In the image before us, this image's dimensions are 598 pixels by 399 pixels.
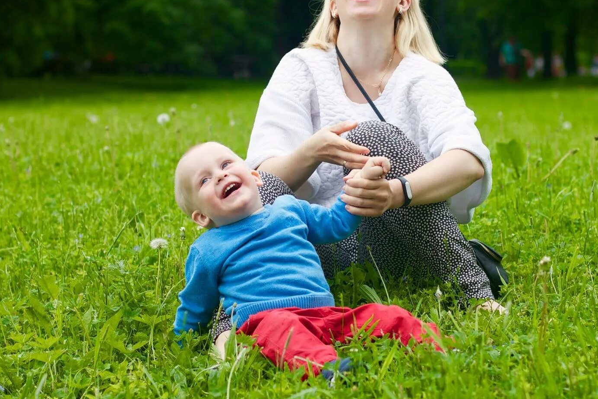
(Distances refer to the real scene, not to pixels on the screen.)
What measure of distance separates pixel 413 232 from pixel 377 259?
255mm

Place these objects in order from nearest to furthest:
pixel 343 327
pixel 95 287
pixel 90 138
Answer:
1. pixel 343 327
2. pixel 95 287
3. pixel 90 138

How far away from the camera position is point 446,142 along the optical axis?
10.6ft

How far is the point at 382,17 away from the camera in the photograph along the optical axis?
3574 millimetres

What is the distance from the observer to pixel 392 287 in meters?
3.49

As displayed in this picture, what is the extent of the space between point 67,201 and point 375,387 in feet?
10.6

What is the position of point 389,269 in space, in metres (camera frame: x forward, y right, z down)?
(3.51, 0.35, 0.27)

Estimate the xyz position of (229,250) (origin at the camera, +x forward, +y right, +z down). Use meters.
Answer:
(2.91, -0.22, 0.16)

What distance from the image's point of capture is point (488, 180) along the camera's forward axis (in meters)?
3.37

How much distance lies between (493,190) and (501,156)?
431 mm

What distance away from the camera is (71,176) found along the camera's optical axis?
6.05 m

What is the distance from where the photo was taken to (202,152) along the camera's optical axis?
9.65 ft

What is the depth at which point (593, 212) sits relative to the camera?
4354 millimetres

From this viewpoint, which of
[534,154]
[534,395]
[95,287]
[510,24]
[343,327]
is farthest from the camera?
[510,24]

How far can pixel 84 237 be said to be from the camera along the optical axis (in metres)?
4.34

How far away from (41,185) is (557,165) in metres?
3.21

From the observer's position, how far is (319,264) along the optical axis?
9.92ft

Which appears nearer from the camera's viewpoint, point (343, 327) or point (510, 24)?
point (343, 327)

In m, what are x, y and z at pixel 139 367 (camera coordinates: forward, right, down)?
(2.74, -0.48, 0.50)

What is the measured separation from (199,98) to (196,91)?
5.66 meters

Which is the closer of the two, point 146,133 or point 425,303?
point 425,303

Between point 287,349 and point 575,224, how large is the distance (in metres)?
2.15

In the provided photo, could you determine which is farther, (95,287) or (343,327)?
(95,287)
